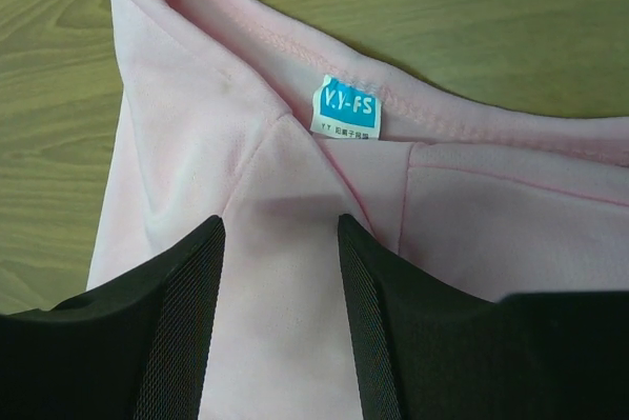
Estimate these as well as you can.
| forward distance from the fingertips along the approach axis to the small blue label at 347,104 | 2.1 centimeters |
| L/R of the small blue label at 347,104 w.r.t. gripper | right |
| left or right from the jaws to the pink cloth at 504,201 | right |
